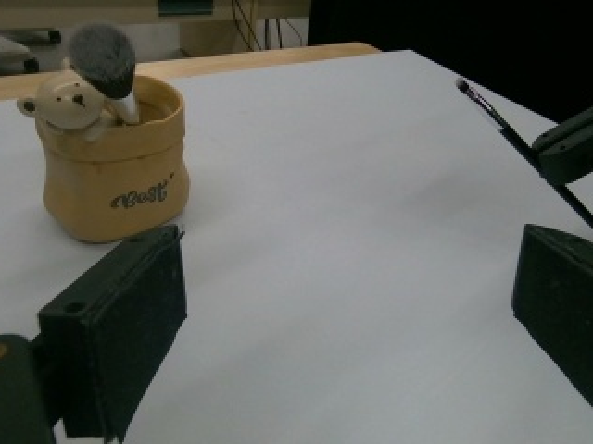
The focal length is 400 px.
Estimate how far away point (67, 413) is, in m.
0.064
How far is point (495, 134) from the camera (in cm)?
47.6
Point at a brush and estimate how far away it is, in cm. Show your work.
Pixel: (100, 54)
Endpoints: (95, 87), (133, 51)
Apparent size = √((133 - 95)² + (87 - 51)²) = 52 px
True size ≈ 2.0 cm
Depth = focal length · true size / apparent size = 400 · 2.0 / 52 = 15.4 cm
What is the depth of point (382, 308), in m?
0.248
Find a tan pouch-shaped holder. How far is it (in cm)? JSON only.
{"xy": [117, 180], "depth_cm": 22.0}
